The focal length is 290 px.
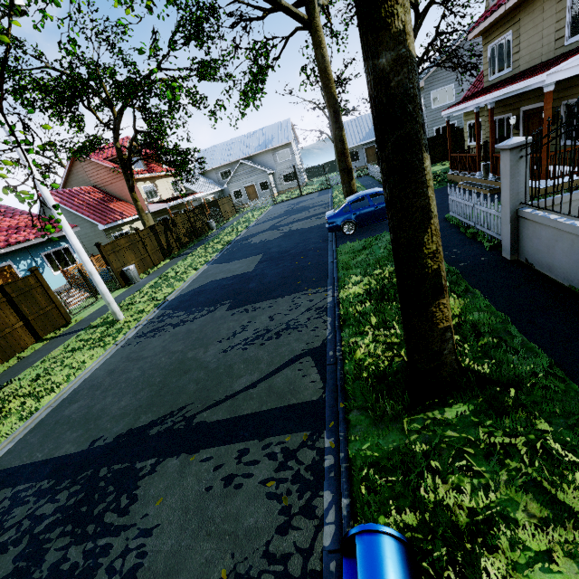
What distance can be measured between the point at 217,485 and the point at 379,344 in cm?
342

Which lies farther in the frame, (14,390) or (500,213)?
(14,390)

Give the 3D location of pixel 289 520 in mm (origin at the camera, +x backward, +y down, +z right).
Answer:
(-3158, 2522, 5)

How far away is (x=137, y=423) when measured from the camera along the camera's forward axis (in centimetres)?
536

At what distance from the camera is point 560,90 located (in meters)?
9.91

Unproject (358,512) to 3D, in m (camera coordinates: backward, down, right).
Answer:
(-3.03, 2.33, 0.72)

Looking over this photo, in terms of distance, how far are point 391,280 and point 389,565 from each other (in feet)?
20.8

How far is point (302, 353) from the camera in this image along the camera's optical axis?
5867mm

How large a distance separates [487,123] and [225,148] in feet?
124

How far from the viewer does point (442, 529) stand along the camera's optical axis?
2.66 m

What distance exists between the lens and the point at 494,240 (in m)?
7.55

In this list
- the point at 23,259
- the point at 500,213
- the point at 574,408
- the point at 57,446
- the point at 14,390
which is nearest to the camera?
the point at 574,408

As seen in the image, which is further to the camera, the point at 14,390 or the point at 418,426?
the point at 14,390

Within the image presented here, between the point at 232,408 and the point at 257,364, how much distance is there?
1.15m

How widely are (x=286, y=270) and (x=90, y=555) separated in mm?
8757

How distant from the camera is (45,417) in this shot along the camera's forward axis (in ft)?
21.5

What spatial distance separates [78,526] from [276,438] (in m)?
2.80

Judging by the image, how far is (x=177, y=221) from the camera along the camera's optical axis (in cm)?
2259

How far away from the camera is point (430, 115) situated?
27.0m

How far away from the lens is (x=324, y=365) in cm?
537

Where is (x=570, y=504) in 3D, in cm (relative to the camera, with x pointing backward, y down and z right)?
(-253, 187, 245)

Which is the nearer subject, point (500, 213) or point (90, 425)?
point (90, 425)

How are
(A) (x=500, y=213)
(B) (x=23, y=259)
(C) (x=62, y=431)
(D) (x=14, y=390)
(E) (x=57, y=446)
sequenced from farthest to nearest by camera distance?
(B) (x=23, y=259), (D) (x=14, y=390), (A) (x=500, y=213), (C) (x=62, y=431), (E) (x=57, y=446)
